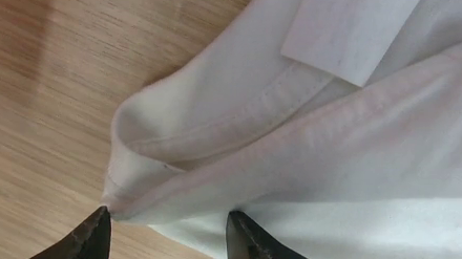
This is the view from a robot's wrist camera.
what's the side-to-side gap from the fingers to the cloth at x=383, y=179
Use cm.
Answer:
6.7 cm right
